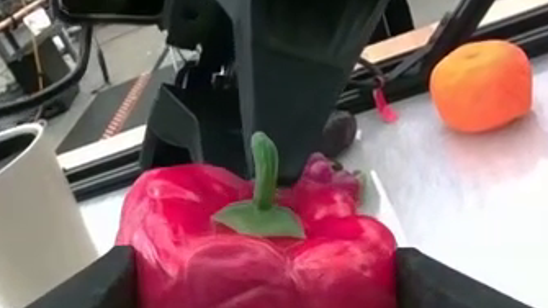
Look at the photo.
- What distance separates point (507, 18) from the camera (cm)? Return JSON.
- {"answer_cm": 53.1}
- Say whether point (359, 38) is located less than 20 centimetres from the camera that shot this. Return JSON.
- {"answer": true}
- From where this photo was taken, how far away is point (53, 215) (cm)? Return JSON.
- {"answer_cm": 39.6}
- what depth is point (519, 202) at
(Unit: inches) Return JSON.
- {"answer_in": 13.9}
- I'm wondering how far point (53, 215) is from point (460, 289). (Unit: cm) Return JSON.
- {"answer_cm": 36.9}
